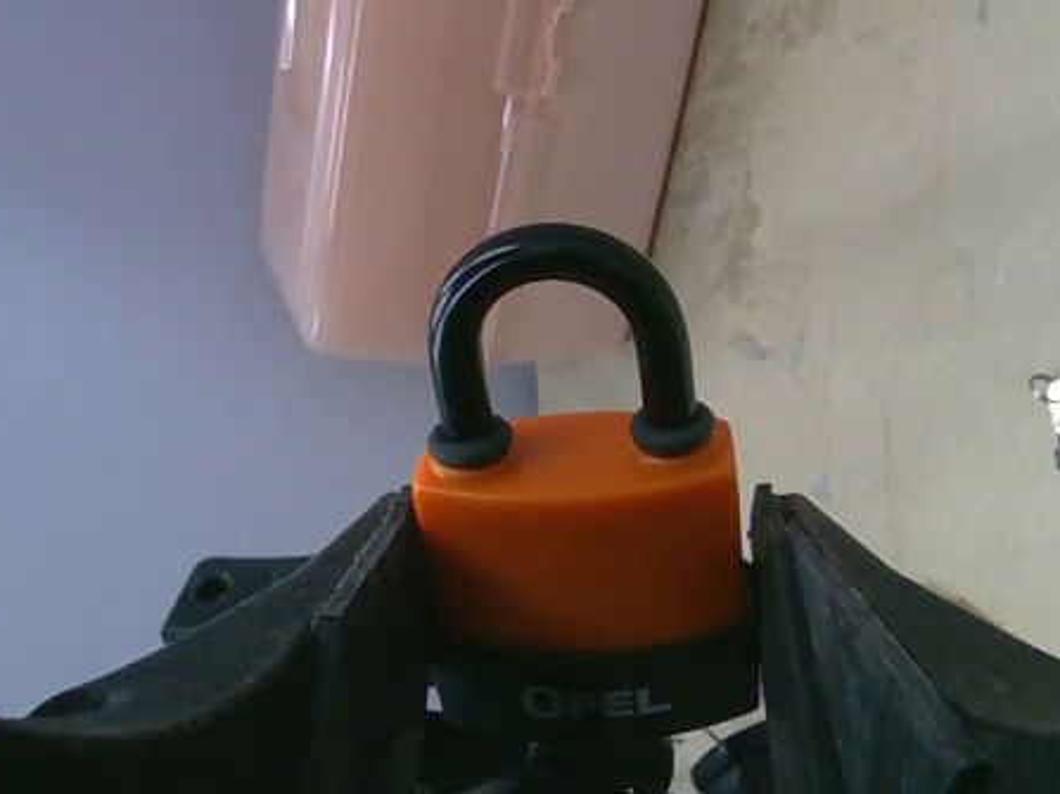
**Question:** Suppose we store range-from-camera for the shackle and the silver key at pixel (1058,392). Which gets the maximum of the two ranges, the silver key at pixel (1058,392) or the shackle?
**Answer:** the silver key

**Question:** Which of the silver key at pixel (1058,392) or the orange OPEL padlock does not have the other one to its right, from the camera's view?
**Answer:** the silver key

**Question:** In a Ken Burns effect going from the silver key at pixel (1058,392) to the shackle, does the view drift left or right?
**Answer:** left

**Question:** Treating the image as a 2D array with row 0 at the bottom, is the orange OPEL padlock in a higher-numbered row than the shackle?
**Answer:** no

